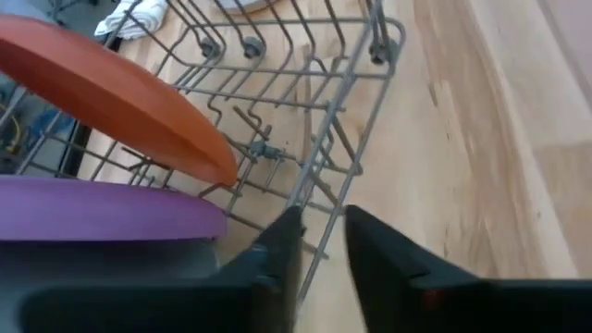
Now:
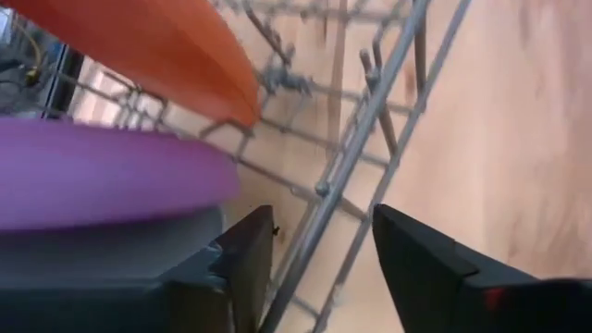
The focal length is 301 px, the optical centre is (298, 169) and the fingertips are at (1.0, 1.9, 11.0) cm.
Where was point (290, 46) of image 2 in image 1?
[268, 128]
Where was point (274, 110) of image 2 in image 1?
[256, 175]
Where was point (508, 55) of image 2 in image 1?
[425, 114]
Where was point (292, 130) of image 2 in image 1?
[271, 190]
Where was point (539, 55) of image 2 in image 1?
[445, 113]
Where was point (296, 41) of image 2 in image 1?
[272, 121]
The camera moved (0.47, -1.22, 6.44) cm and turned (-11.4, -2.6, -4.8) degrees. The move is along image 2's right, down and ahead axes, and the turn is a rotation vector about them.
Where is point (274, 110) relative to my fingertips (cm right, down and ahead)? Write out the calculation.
Same point in image 1: (256, 175)
Lens distortion: small
Without the rotation = (256, 175) rotated by (11.4, 2.6, 4.8) degrees = (271, 112)
Parallax in x = 271 - 274 = -3 px, too small to triangulate
Depth ≈ 23.7 cm
Right of the camera = (x - centre x) × depth / focal length = (274 - 298) × 23.7 / 301 = -1.9 cm
Down from the camera = (y - centre y) × depth / focal length = (110 - 169) × 23.7 / 301 = -4.6 cm
Offset = (right, down, depth) - fingertips = (-1.9, -4.6, 23.7) - (1.0, 1.9, 11.0) = (-2.9, -6.5, 12.7) cm
Would the fingertips close on that exact spot? no
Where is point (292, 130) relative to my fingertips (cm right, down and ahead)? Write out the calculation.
Same point in image 1: (271, 190)
Lens distortion: small
Without the rotation = (271, 190) rotated by (11.4, 2.6, 4.8) degrees = (285, 128)
Parallax in x = 285 - 292 = -7 px, too small to triangulate
Depth ≈ 22.0 cm
Right of the camera = (x - centre x) × depth / focal length = (292 - 298) × 22.0 / 301 = -0.4 cm
Down from the camera = (y - centre y) × depth / focal length = (130 - 169) × 22.0 / 301 = -2.9 cm
Offset = (right, down, depth) - fingertips = (-0.4, -2.9, 22.0) - (1.0, 1.9, 11.0) = (-1.4, -4.8, 11.0) cm
Would the fingertips close on that exact spot? no
